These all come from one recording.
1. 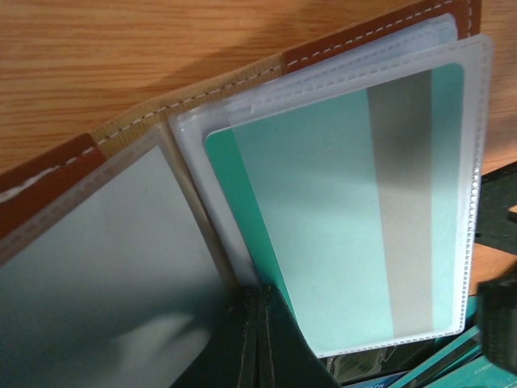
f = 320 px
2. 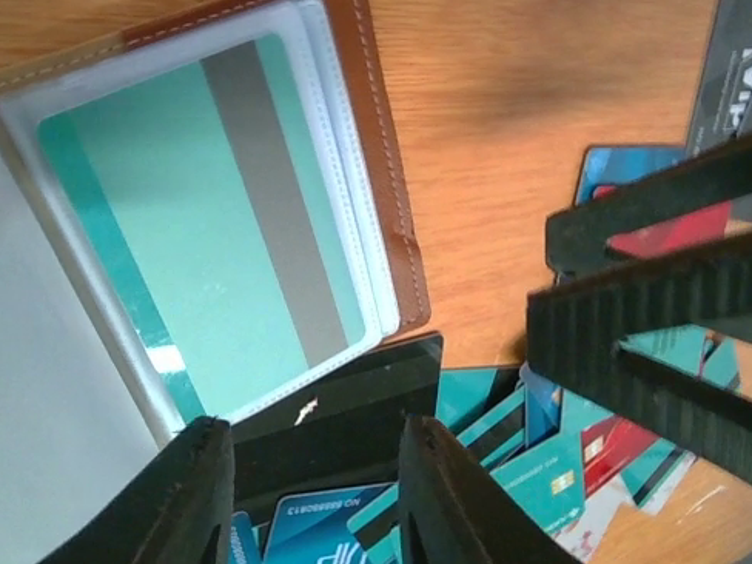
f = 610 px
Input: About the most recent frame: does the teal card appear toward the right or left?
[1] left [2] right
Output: [1] left
